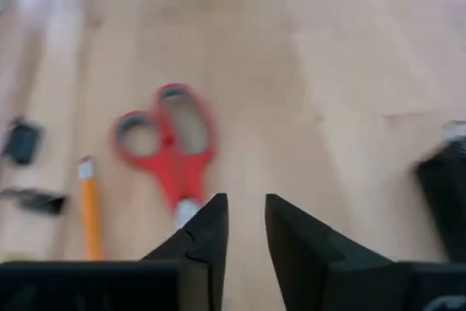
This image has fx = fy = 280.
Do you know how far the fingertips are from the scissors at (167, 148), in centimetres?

10.6

